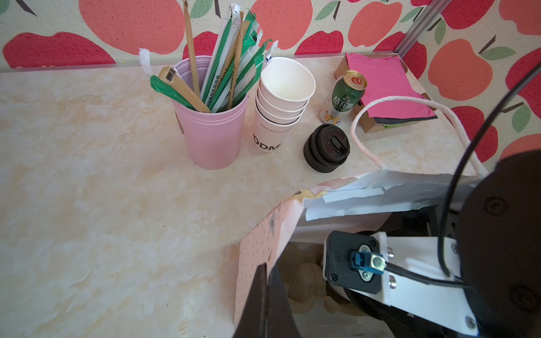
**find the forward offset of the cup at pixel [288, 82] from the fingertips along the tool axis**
~28.7 cm

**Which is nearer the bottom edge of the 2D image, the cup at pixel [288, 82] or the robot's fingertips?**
the robot's fingertips

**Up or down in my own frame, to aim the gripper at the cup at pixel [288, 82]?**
up

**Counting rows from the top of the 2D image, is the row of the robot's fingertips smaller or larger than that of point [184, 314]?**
smaller

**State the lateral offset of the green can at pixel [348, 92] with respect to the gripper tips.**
right 17.7 cm

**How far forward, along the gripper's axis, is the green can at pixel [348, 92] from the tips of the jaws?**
~35.3 cm

